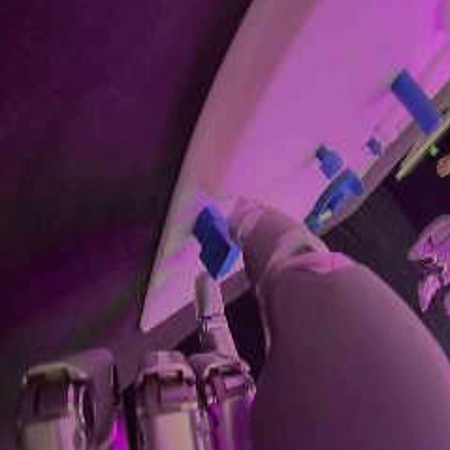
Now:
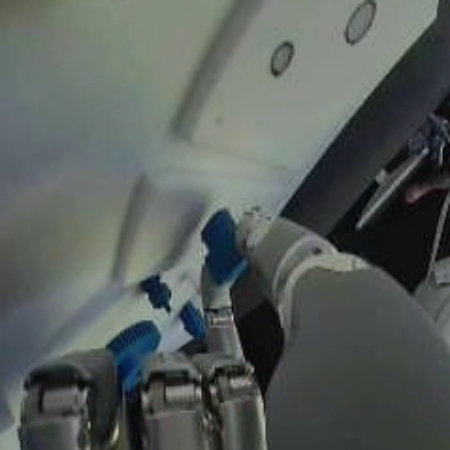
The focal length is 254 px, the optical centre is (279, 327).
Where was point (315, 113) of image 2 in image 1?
[440, 79]
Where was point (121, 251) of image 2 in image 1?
[388, 115]
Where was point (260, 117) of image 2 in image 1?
[433, 78]
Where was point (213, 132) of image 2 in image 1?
[426, 81]
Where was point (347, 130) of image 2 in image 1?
[440, 88]
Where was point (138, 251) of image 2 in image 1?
[392, 118]
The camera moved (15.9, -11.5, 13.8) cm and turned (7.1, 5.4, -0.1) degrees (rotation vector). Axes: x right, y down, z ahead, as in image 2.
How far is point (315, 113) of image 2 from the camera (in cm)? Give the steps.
In image 1: (440, 79)
Lens distortion: too large to triangulate
Estimated depth ≈ 13.3 cm
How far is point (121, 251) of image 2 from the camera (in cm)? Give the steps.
In image 1: (388, 115)
Lens distortion: too large to triangulate
Estimated depth ≈ 9.9 cm
